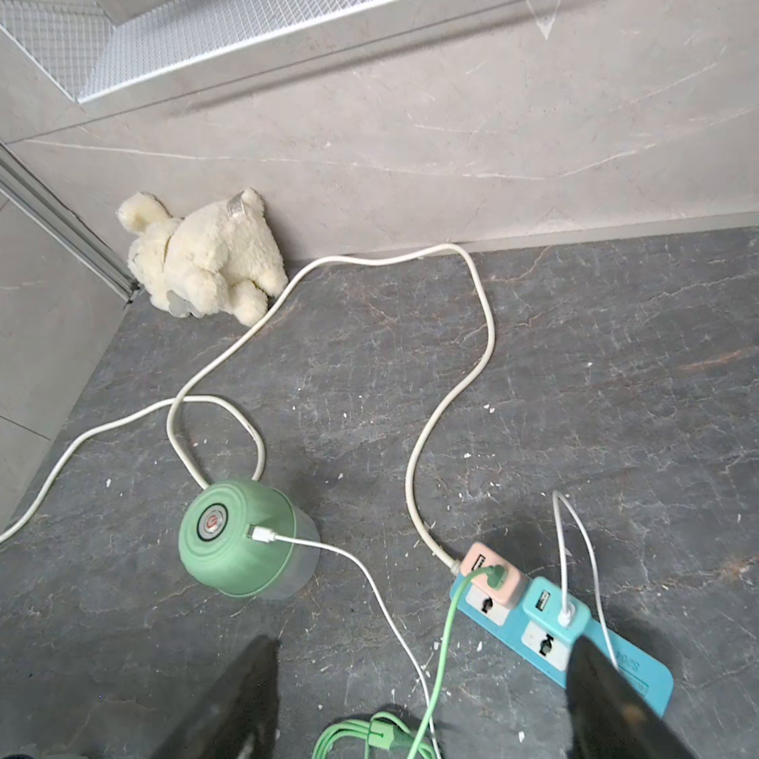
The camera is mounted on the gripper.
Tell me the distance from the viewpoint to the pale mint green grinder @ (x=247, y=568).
34.3 centimeters, roughly.
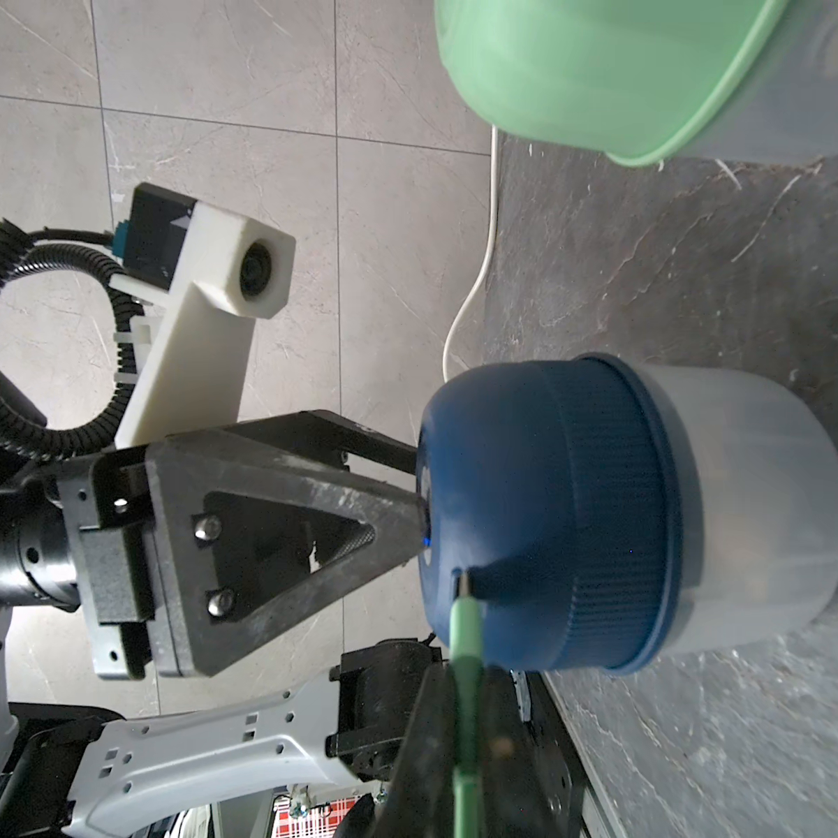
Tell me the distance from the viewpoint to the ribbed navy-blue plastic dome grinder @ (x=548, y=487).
10.8 centimeters, roughly.
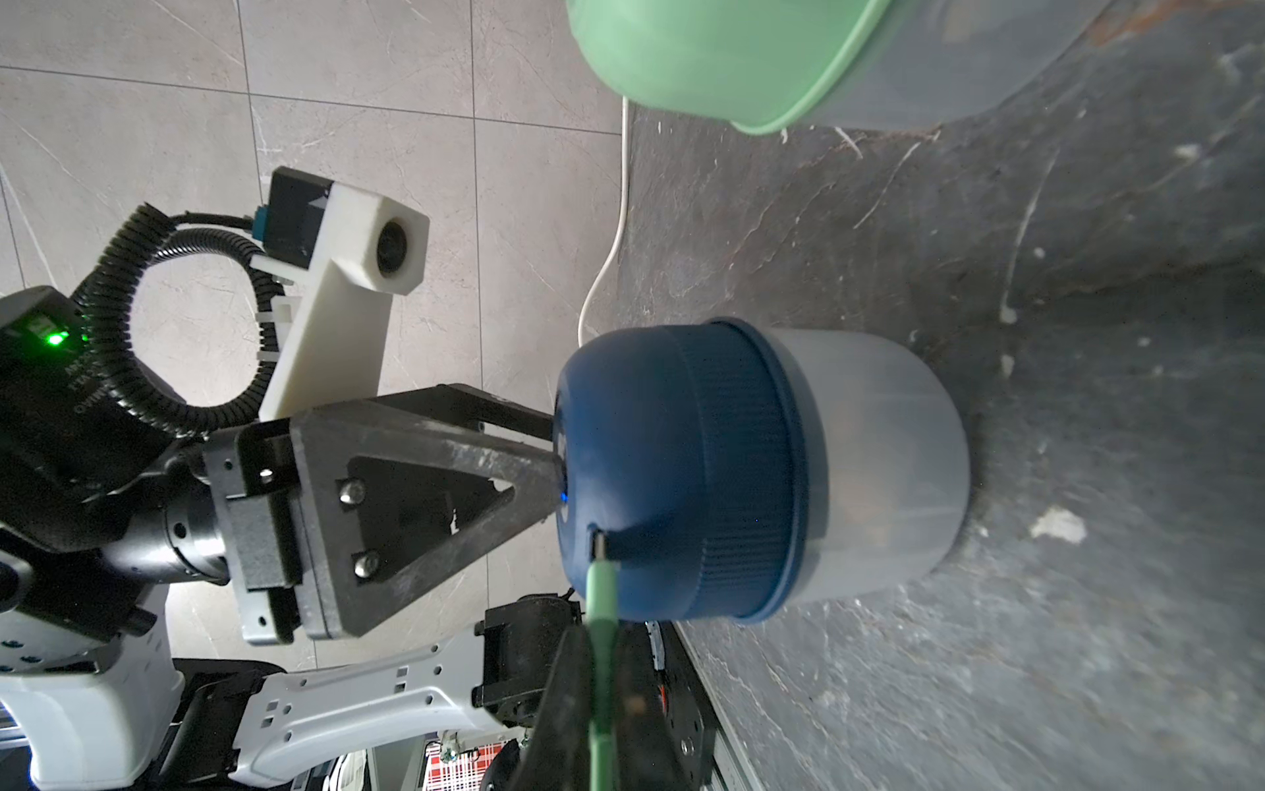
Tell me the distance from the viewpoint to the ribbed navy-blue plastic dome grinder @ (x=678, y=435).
10.8 centimeters, roughly.
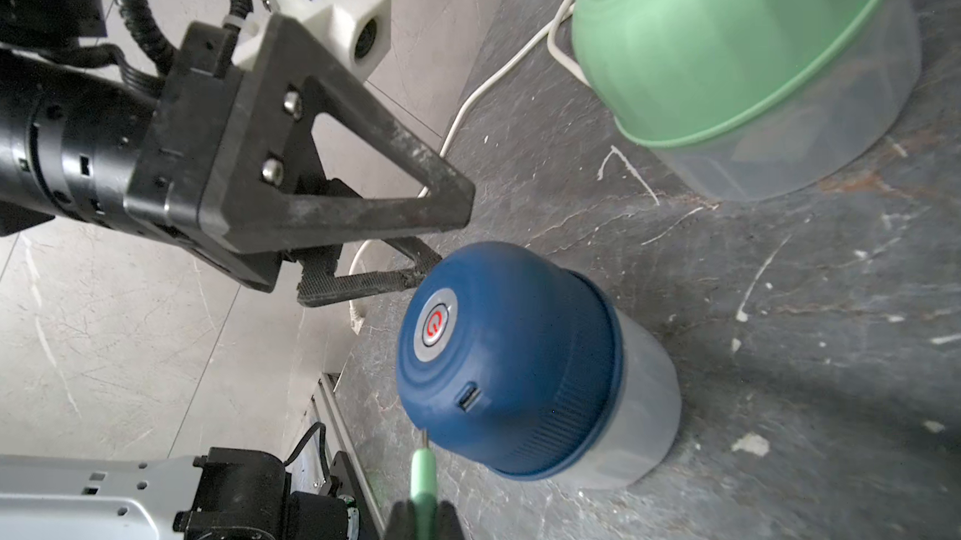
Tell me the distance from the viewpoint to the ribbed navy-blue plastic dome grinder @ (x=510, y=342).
12.5 centimeters, roughly.
